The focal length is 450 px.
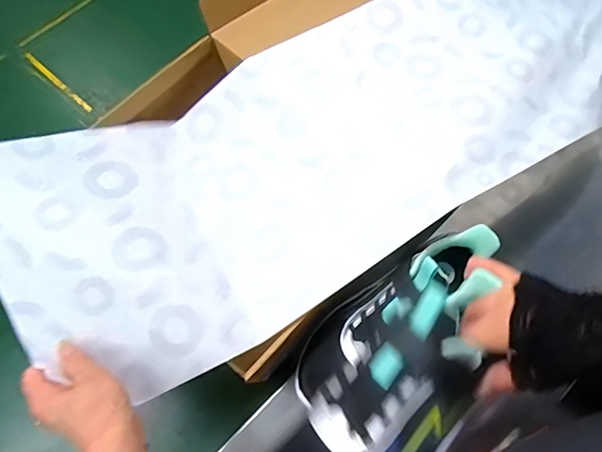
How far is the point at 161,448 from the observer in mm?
501

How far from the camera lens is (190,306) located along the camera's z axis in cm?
43.8

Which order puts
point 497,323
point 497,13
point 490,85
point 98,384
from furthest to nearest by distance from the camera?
1. point 497,13
2. point 490,85
3. point 98,384
4. point 497,323

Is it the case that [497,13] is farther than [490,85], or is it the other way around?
[497,13]

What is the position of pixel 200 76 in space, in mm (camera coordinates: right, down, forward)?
(-115, -180, 570)

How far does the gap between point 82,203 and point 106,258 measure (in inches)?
2.60

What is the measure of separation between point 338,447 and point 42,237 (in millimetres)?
328

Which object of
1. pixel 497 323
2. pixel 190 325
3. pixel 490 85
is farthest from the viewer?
pixel 490 85

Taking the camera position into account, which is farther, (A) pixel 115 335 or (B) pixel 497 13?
(B) pixel 497 13

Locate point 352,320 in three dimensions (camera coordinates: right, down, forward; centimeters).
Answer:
(5.5, 9.7, 45.1)

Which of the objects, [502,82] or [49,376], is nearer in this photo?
[49,376]

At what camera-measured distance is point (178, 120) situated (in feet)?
1.83

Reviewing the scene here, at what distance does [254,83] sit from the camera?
54.2cm

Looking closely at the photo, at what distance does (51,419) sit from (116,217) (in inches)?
7.19

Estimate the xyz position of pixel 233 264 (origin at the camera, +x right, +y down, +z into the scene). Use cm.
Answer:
(-6.4, 3.9, 46.2)

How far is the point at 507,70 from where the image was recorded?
49.4 centimetres

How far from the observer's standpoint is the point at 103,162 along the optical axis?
0.51m

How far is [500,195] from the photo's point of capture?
633 millimetres

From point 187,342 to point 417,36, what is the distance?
0.42 meters

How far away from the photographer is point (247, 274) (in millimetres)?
457

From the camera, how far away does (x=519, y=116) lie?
0.47 metres

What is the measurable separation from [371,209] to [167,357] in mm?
240

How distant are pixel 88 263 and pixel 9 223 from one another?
0.259 feet
